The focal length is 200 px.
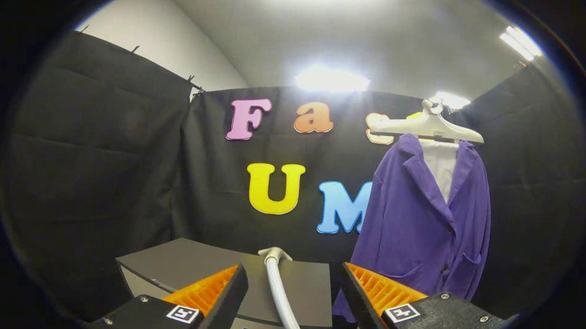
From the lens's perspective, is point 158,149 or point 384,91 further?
point 384,91

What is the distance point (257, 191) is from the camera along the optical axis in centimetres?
102.8

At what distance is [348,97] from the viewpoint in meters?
1.17

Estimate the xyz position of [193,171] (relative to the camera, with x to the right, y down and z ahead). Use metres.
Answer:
(-0.561, 0.034, 1.022)

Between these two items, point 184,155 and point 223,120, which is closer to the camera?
point 184,155

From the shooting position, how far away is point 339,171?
1.03 meters

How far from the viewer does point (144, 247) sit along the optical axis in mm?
723

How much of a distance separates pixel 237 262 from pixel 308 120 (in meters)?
0.94

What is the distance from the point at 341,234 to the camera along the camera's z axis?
94.1 cm

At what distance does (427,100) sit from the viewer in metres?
0.48

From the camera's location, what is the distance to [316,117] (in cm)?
113.8

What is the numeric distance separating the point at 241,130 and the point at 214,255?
2.719ft

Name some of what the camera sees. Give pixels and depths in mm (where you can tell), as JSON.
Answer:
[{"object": "soft purple jacket", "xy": [427, 224], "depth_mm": 382}, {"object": "pale hanger", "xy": [434, 129]}, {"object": "smooth ribbed steamer hose", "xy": [288, 314], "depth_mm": 222}]

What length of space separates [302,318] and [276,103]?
1203mm

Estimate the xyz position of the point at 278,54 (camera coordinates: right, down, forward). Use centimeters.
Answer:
(-18.9, -164.0, 219.5)

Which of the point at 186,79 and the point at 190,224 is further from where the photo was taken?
the point at 186,79

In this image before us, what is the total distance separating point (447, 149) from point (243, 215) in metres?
0.96

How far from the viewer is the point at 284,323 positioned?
20.7 centimetres
